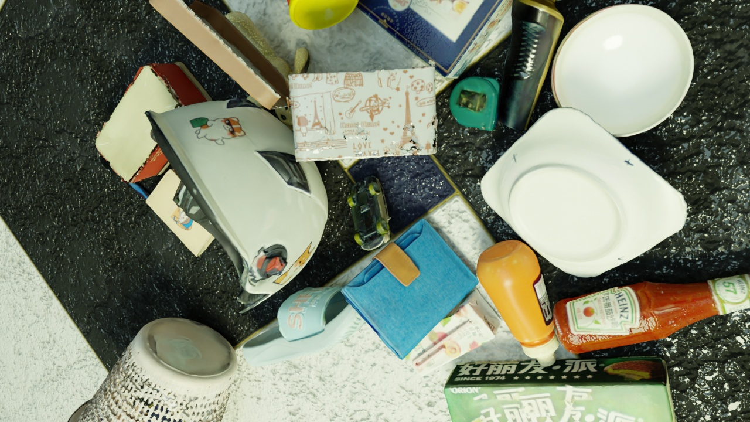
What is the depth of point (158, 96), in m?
0.701
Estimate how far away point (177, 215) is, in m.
0.777
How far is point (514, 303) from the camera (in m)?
0.563
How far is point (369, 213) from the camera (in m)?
0.619
